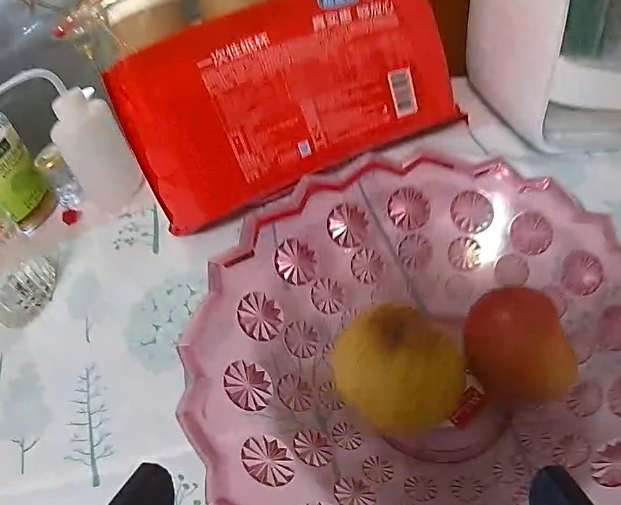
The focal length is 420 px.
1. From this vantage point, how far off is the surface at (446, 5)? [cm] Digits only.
41.4
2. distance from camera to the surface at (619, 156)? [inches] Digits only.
14.4
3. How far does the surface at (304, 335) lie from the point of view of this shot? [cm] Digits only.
25.4
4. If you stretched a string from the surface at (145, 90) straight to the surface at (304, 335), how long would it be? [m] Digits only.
0.205
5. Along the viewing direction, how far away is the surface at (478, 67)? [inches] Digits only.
15.7
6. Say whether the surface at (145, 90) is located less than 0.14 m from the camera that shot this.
nope
